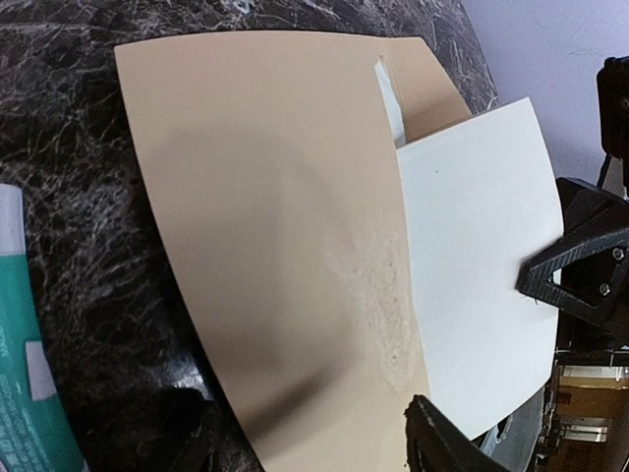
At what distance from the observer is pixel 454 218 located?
11.7 cm

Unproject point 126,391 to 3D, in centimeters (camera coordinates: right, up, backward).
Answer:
(-5.0, -4.3, -7.8)

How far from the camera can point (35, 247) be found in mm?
66

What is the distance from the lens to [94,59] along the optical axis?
0.08 meters

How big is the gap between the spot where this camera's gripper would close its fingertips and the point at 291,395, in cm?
1.6

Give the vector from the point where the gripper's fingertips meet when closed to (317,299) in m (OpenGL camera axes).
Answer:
(0.002, 0.033, -0.020)

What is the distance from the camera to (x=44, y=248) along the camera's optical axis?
0.222ft

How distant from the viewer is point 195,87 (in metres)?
0.09

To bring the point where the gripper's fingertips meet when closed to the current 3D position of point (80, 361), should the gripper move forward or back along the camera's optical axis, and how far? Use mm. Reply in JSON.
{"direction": "back", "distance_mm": 22}

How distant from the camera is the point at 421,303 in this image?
130mm

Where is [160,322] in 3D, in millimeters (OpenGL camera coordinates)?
(-41, -24, -88)

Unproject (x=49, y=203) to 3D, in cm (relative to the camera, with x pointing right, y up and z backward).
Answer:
(-6.6, 0.9, -6.9)

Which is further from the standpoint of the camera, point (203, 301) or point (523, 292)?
point (523, 292)

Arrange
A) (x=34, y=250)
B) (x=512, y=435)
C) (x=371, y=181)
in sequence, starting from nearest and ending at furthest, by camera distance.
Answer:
(x=34, y=250), (x=371, y=181), (x=512, y=435)

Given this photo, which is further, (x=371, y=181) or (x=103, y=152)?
(x=371, y=181)

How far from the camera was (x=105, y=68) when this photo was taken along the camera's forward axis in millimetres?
79

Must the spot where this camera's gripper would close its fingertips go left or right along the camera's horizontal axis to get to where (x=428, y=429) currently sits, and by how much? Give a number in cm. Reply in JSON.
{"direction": "right", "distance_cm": 2.8}

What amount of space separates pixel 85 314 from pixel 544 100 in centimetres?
59.1

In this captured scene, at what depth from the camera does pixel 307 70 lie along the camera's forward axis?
0.12m

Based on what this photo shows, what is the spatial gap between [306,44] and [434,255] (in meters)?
0.10

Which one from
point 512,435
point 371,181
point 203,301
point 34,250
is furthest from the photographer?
point 512,435

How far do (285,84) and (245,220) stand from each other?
5.0cm

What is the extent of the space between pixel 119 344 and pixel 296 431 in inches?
2.72

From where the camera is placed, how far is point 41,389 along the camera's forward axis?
0.05m

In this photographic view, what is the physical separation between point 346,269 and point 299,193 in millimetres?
32

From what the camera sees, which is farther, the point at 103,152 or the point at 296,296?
the point at 296,296

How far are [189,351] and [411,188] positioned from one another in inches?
3.65
